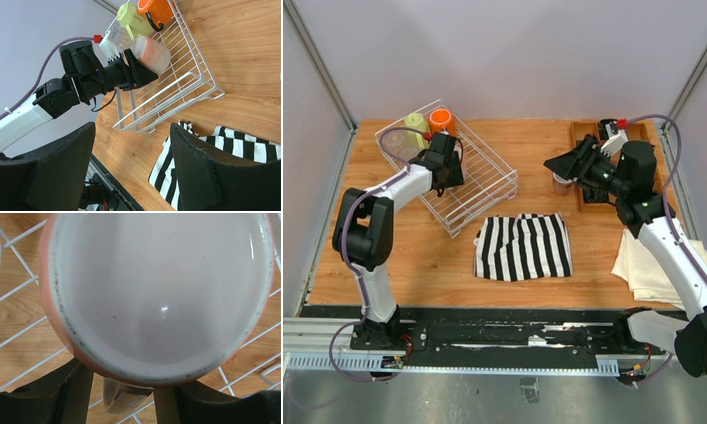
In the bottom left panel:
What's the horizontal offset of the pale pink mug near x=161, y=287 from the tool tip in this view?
0.6 in to the right
